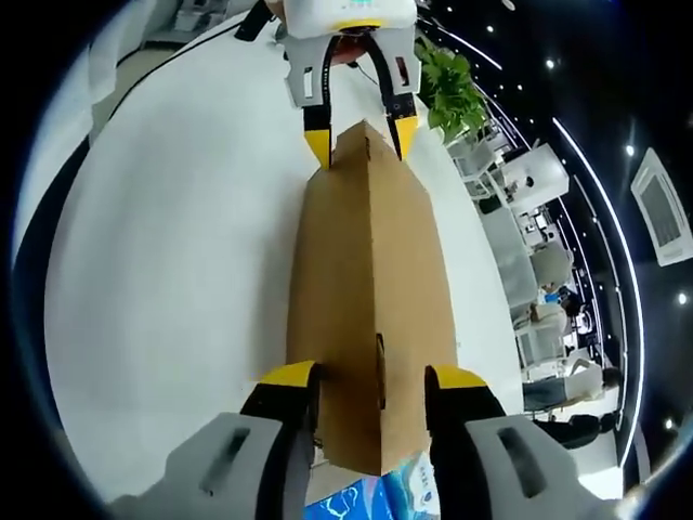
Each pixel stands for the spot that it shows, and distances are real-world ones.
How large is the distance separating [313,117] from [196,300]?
0.18m

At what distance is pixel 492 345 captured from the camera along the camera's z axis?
57.2 cm

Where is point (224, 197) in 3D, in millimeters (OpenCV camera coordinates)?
(-147, -73, 208)

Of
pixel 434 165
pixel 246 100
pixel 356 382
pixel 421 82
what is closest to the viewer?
pixel 356 382

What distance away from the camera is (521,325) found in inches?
70.82

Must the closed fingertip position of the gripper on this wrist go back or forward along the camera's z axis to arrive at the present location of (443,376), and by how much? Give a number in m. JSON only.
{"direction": "back", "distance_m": 0.039}

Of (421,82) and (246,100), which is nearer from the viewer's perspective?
(246,100)

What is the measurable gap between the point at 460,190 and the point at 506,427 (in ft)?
3.38

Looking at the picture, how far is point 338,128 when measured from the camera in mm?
413

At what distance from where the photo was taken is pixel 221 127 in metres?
0.23

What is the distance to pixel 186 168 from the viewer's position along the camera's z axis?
18.2cm

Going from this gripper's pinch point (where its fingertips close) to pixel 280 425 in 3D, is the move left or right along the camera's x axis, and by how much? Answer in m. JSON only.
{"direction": "left", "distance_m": 0.036}

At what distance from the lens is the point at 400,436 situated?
0.317ft

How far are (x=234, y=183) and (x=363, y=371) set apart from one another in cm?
23.7

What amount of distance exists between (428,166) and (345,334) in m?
0.73

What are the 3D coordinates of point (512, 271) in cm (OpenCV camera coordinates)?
(69.3, 2.9, 87.7)

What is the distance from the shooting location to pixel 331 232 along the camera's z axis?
17.2 cm

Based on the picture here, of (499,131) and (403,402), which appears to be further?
(499,131)

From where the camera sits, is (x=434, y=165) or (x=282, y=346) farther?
(x=434, y=165)

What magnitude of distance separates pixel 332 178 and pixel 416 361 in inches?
6.67

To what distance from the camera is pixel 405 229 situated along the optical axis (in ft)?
0.61

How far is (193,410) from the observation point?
4.73 inches

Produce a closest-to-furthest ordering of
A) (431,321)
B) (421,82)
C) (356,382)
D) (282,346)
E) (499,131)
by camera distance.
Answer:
(356,382)
(431,321)
(282,346)
(421,82)
(499,131)

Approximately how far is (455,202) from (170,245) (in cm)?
83.1

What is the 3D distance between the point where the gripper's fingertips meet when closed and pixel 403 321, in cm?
2.7

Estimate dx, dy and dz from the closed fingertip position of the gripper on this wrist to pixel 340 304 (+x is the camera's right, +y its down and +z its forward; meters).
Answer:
(-0.024, -0.031, 0.010)

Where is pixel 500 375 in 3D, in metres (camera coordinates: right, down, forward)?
(0.447, 0.352, 0.566)
